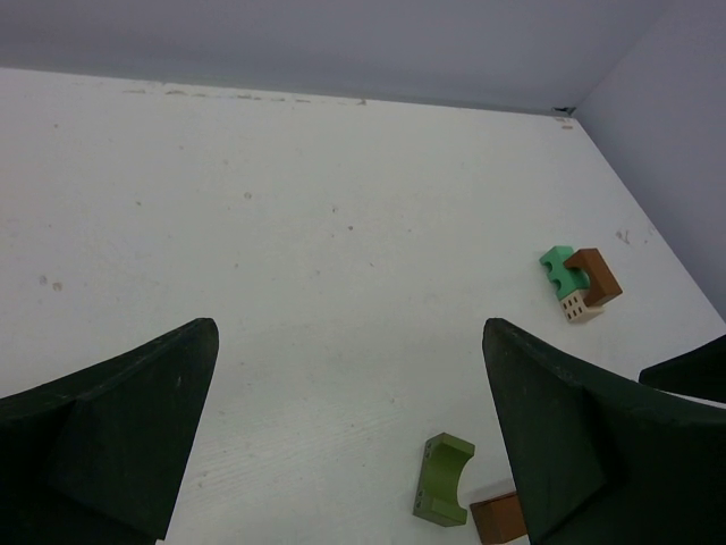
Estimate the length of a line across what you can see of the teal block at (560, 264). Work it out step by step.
True size ≈ 5.8 cm
Edge pixels: (553, 248), (573, 290)
Size in pixels = √((573 - 553)² + (290 - 248)²) = 47 px
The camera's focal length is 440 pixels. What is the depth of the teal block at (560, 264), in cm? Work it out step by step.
Distance from the camera = focal length × true size / size in pixels = 440 × 5.8 / 47 = 54.3 cm
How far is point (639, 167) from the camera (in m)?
0.755
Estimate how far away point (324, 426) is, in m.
0.351
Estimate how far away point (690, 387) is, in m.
0.311
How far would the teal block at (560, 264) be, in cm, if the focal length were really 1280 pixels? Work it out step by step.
Distance from the camera = focal length × true size / size in pixels = 1280 × 5.8 / 47 = 158.0 cm
